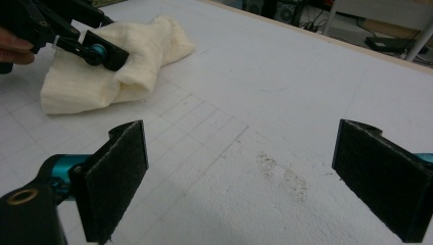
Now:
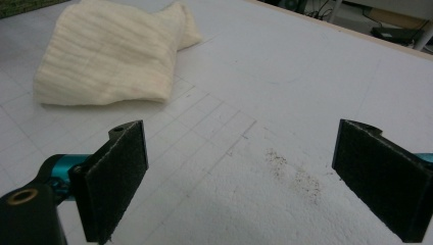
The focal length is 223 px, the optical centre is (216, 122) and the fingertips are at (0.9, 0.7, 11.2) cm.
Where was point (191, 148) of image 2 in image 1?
[187, 151]
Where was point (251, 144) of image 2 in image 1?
[244, 147]
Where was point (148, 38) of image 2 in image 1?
[138, 45]
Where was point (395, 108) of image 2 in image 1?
[380, 114]
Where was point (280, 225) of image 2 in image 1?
[269, 220]
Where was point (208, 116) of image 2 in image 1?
[204, 122]
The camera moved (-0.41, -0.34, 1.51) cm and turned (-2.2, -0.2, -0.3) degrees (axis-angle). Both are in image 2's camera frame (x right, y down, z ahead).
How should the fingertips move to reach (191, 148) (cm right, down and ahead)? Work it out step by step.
In image 1: (187, 151)
Lens distortion: small
Without the rotation = (187, 151) rotated by (2.2, 0.2, 0.3) degrees = (188, 142)
Parallax in y = 142 - 148 = -6 px, too small to triangulate
Estimated depth ≈ 18.5 cm
Right of the camera = (x - centre x) * depth / focal length = (191 - 216) * 18.5 / 223 = -2.1 cm
Down from the camera = (y - centre y) * depth / focal length = (148 - 122) * 18.5 / 223 = 2.2 cm
From the fingertips = (right, down, depth) - fingertips = (-2.1, 2.2, 18.5) - (0.9, 0.7, 11.2) = (-3.0, 1.5, 7.3) cm
Between the fingers? no
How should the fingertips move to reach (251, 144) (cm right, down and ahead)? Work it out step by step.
In image 1: (244, 147)
Lens distortion: small
Without the rotation = (244, 147) rotated by (2.2, 0.2, 0.3) degrees = (245, 139)
Parallax in x = 245 - 251 = -6 px, too small to triangulate
Estimated depth ≈ 19.1 cm
Right of the camera = (x - centre x) * depth / focal length = (251 - 216) * 19.1 / 223 = 3.0 cm
Down from the camera = (y - centre y) * depth / focal length = (144 - 122) * 19.1 / 223 = 1.9 cm
From the fingertips = (right, down, depth) - fingertips = (3.0, 1.9, 19.1) - (0.9, 0.7, 11.2) = (2.1, 1.2, 7.9) cm
Between the fingers? no
